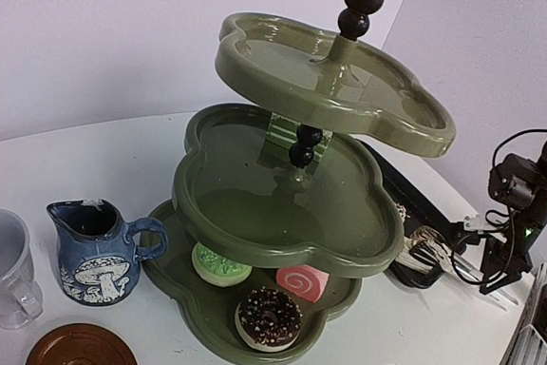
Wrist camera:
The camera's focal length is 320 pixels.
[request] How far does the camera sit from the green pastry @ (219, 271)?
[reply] 33.9 cm
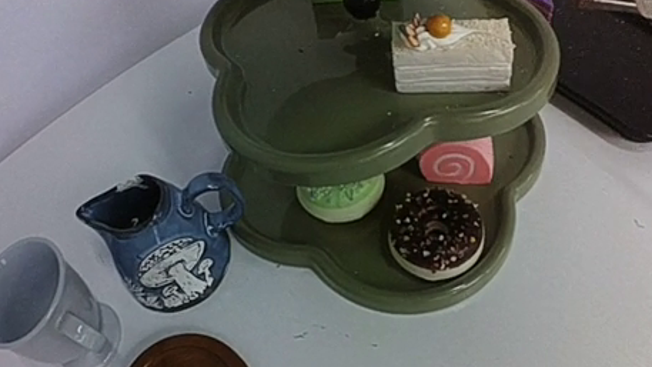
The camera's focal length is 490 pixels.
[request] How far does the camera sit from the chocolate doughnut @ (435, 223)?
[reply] 33.6 cm
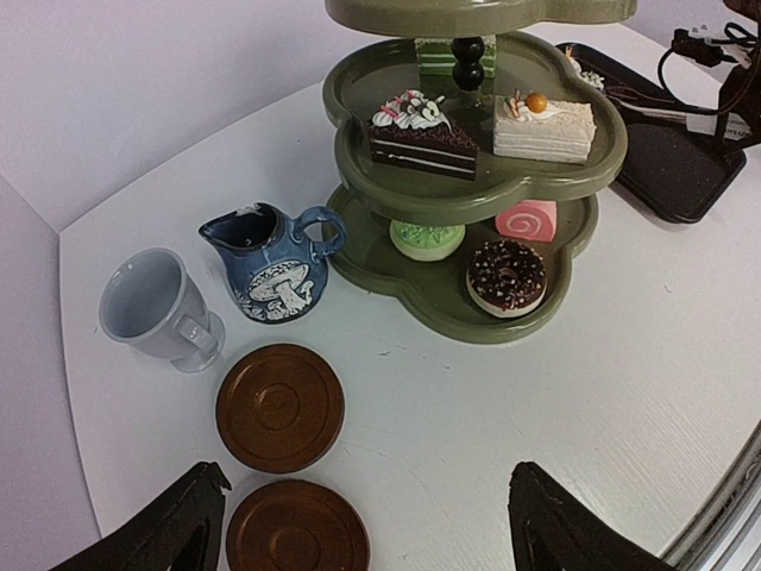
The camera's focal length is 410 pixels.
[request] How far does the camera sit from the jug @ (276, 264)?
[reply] 31.7 cm
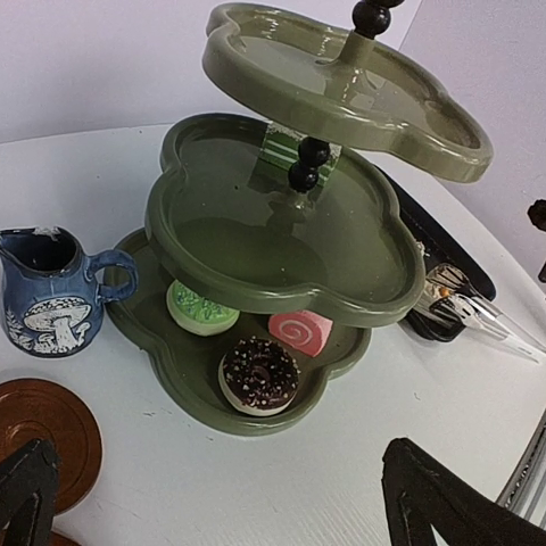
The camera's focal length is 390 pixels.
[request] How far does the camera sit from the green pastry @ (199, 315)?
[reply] 33.5 cm
